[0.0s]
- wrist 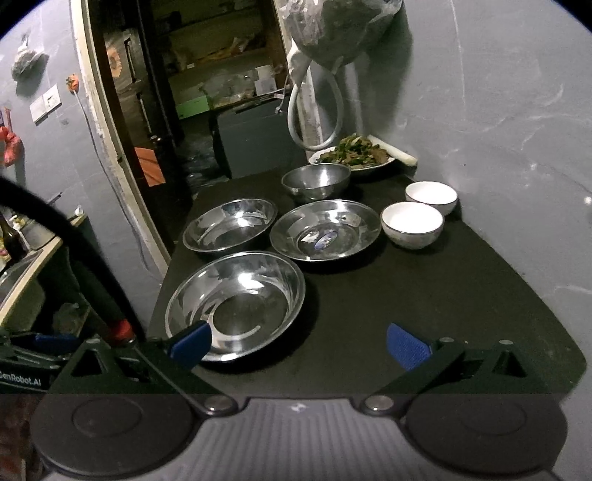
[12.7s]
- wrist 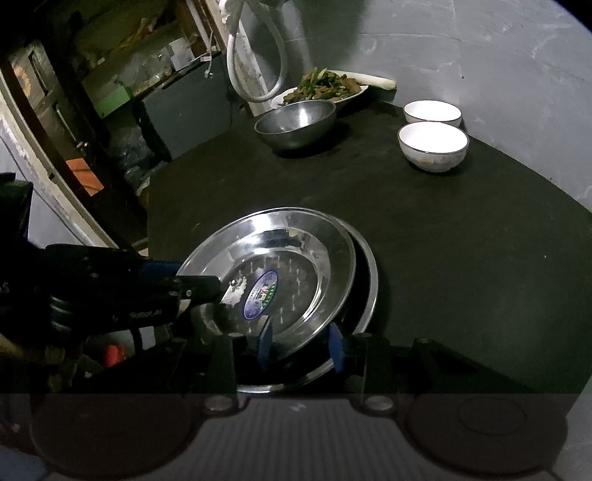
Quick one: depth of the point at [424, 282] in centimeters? The camera is 20.3cm from the point at [424, 282].
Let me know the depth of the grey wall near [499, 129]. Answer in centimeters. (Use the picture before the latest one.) It's 24.6cm away.
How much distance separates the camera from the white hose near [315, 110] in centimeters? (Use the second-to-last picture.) It's 84.8cm away.
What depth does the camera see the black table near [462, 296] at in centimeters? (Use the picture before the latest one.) About 26.8cm.
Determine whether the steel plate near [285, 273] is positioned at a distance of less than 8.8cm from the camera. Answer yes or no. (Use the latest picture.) No
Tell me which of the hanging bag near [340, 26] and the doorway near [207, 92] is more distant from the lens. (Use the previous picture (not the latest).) The doorway, by depth.
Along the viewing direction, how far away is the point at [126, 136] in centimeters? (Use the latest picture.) Looks like 147.4cm.
